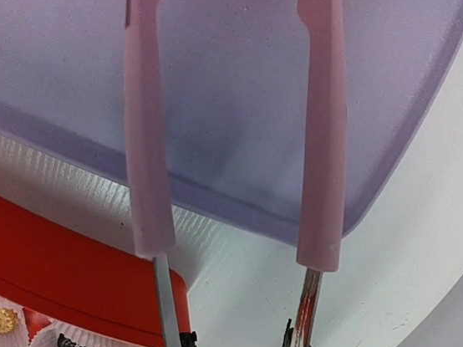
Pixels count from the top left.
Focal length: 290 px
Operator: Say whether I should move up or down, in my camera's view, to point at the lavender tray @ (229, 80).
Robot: Up.
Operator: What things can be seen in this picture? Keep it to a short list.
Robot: Two pink gripper fingers, a purple tray-like object, a red object, a white surface
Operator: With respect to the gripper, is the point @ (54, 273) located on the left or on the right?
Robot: Left.
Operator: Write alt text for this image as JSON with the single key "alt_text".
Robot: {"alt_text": "Close view of two pink gripper fingers over a purple tray-like object, with a red object at the lower left."}
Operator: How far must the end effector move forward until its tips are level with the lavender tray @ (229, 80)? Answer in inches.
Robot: Around 2.9 inches.
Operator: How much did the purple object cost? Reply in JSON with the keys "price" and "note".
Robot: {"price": null, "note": "The photo doesn't show what it cost, so I can't tell."}
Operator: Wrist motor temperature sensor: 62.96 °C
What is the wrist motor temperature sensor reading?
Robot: The wrist motor temperature sensor reads 62.96 °C.
